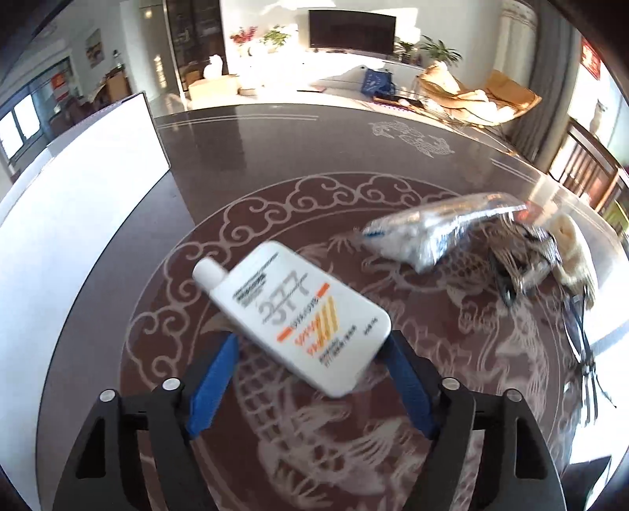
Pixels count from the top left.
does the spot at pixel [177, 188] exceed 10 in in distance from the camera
Nope.
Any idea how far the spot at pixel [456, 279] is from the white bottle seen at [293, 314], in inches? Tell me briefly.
4.3 in
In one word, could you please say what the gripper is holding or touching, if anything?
Nothing
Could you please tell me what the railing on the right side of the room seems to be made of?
The railing seems to be made of dark brown wood.
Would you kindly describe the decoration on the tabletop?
The tabletop has a pale, ornate design with a ring of swirling scrolls on a dark reddish-brown background.
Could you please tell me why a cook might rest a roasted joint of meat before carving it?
To keep it juicy
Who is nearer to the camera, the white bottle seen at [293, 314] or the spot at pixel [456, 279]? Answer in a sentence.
That's the white bottle seen at [293, 314].
